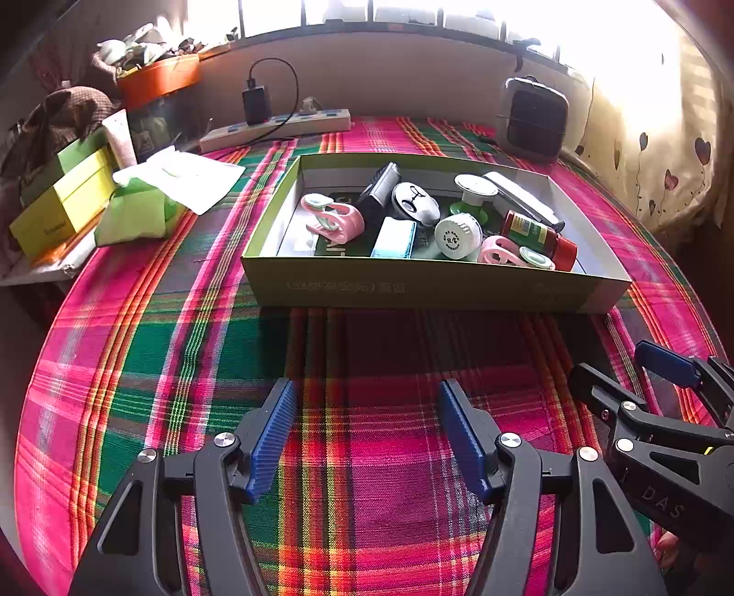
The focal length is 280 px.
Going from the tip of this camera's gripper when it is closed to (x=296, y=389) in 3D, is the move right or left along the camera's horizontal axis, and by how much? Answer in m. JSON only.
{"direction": "left", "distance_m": 0.033}

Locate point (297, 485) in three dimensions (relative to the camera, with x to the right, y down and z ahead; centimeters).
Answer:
(-2.9, 7.1, 9.8)

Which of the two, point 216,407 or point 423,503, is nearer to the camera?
point 423,503

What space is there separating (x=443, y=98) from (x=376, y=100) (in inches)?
5.56

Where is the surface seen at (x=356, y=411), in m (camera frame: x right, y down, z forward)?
(-0.005, 0.044, 0.120)

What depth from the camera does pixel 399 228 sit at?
0.17 m

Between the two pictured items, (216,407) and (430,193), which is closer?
(216,407)

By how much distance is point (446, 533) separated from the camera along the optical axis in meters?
0.09

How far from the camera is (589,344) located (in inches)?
5.53

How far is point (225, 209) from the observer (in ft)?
0.76

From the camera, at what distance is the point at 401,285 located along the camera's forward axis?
0.14 m

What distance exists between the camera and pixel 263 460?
2.87 inches

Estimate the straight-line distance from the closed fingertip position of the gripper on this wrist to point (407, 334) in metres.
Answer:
0.04

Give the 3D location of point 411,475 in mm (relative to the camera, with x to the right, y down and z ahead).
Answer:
(19, 67, 102)

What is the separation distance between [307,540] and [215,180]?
12.45 inches

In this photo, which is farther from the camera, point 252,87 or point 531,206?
point 252,87

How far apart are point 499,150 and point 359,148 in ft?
0.77

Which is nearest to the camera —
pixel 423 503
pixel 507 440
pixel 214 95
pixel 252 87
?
pixel 507 440

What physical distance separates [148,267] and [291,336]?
0.517 feet

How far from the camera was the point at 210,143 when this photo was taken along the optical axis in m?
0.36

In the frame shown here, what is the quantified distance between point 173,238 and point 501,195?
0.29 metres

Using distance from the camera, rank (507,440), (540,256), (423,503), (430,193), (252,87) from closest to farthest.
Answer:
(507,440)
(423,503)
(540,256)
(430,193)
(252,87)

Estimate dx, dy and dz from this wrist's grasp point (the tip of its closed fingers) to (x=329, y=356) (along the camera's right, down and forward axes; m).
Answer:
(-0.018, -0.013, 0.007)

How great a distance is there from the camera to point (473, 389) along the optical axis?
0.413 feet

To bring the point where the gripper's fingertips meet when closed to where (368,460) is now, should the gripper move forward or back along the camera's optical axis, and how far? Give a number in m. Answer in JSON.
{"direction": "back", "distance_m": 0.024}

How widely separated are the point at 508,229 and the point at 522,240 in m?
0.01

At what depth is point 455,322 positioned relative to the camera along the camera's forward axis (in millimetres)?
151
